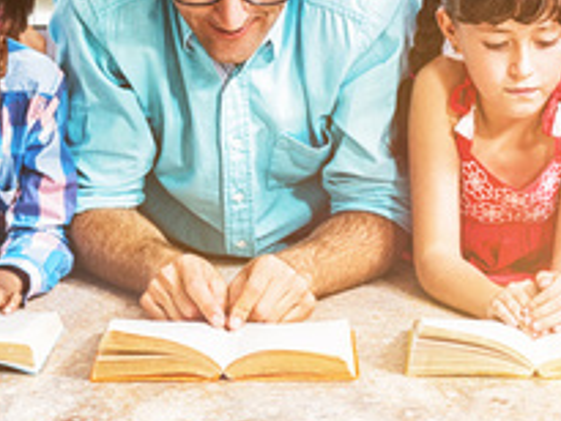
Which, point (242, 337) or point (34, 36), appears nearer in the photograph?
point (242, 337)

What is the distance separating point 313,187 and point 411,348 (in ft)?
1.46

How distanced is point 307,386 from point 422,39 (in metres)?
0.53

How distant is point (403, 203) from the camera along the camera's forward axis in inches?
91.5

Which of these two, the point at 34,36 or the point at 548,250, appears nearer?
the point at 548,250

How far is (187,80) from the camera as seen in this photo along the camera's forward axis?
7.41ft

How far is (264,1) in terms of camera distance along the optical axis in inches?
82.6

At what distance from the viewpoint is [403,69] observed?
89.9 inches

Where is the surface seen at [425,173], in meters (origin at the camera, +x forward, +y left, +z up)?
(2.19, -0.18, 0.05)

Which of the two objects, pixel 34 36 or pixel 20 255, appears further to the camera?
pixel 34 36

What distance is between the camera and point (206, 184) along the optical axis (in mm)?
2320

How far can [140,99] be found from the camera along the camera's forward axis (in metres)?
2.29

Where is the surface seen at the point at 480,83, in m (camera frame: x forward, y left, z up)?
(2.13, -0.25, 0.16)

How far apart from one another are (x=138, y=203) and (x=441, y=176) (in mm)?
435

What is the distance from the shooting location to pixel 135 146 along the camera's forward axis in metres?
2.31

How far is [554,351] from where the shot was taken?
1961mm

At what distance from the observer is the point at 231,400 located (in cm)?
193

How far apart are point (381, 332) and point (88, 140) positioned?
0.49m

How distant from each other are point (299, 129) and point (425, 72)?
0.63 feet

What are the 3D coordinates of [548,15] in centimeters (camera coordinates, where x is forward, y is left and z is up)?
(206, -32, 23)

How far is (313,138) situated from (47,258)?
0.39 meters
